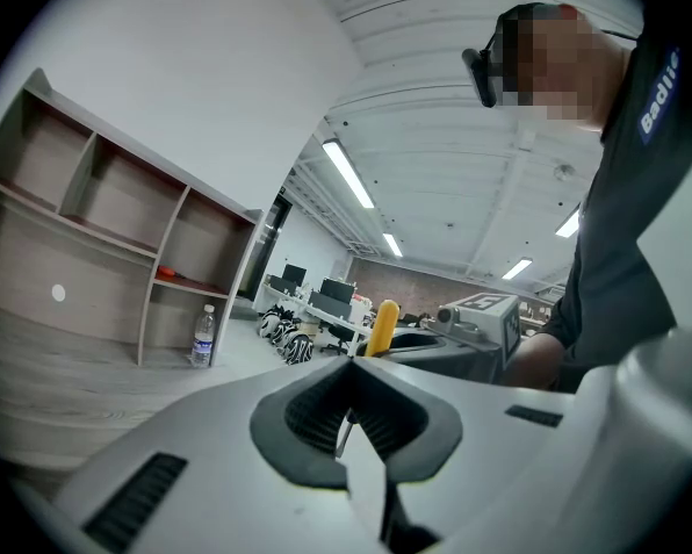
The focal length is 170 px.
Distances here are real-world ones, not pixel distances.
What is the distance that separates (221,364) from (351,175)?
2079 millimetres

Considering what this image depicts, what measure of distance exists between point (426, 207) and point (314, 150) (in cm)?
195.6

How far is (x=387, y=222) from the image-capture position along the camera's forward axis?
3.624m

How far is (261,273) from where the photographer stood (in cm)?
356.1

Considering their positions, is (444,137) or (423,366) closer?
(423,366)

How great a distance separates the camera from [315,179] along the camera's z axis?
2657mm

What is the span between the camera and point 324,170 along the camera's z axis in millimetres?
2509

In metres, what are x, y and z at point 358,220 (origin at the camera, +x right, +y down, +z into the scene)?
(0.275, -1.299, 3.870)

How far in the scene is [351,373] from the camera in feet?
0.324

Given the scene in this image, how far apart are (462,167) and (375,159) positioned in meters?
1.101

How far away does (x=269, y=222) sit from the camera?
3.586m

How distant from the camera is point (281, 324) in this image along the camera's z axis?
8.758ft

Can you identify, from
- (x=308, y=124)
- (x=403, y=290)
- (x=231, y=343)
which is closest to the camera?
(x=308, y=124)

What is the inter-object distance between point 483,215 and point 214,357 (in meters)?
3.307

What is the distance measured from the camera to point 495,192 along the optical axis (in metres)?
1.689

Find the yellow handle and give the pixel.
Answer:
[383, 328]

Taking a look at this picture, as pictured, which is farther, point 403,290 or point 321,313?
point 403,290

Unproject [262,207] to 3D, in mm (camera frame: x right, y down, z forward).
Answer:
(-352, -294, 674)
